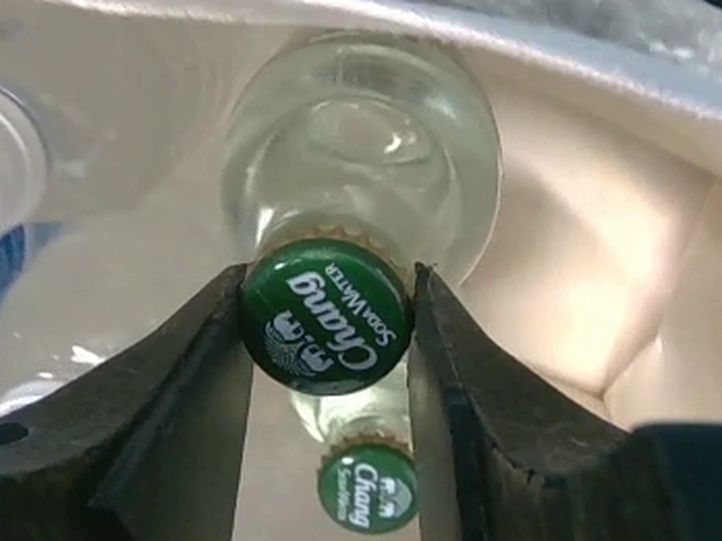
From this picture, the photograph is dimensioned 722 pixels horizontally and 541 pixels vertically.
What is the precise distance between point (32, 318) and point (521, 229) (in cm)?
22.0

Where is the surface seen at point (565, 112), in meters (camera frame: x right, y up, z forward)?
(0.084, 0.065, 0.332)

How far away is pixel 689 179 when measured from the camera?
336 mm

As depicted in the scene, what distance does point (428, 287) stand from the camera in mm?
136

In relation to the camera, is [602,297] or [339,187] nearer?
[339,187]

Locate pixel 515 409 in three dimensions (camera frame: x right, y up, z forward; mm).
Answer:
(15, -14, 84)

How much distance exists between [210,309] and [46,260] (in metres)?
0.101

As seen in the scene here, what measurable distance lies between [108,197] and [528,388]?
141 millimetres

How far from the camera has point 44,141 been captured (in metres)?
0.160

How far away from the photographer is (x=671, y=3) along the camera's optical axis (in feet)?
1.031

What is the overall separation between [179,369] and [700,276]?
0.841 ft

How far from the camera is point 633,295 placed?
1.195ft

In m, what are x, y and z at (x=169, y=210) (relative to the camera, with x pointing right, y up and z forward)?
(-0.053, 0.017, 0.227)

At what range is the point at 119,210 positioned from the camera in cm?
21.4

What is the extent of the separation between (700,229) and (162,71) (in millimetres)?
227

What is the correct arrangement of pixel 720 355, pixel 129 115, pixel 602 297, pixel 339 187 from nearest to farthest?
pixel 339 187 < pixel 129 115 < pixel 720 355 < pixel 602 297

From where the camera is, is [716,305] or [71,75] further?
[716,305]

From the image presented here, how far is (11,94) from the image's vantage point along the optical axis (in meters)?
0.155

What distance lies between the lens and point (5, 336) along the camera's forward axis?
19.8 centimetres

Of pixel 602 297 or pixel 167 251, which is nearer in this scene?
pixel 167 251

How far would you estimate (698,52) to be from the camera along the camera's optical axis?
1.058 ft

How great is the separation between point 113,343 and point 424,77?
97 millimetres

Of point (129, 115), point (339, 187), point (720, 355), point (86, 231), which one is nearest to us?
point (339, 187)
